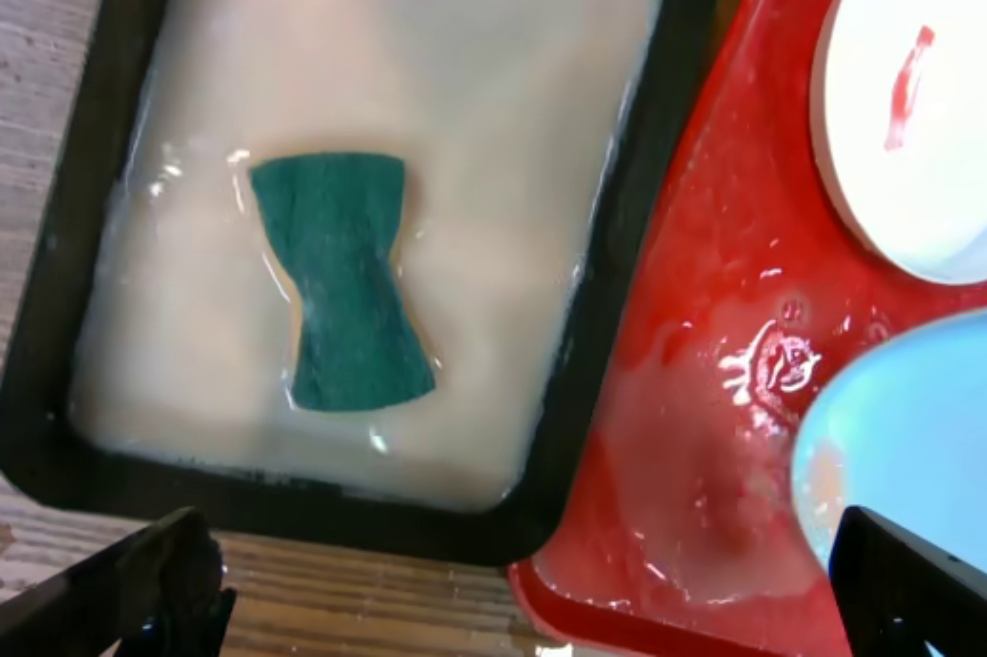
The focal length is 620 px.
What lateral correction lines the TCP up with the beige tray seen at (46, 368)?
[1] 15.8 cm left
[2] 15.8 cm right
1
If the hand keeps moving straight where it points, how far until the fingertips are level with the beige tray seen at (46, 368)?
[1] 4.8 cm
[2] 7.1 cm
[3] 10.4 cm
3
my fingertips and the green sponge seen at (351, 280), less than 7.6 cm apart?
[1] Yes
[2] No
2
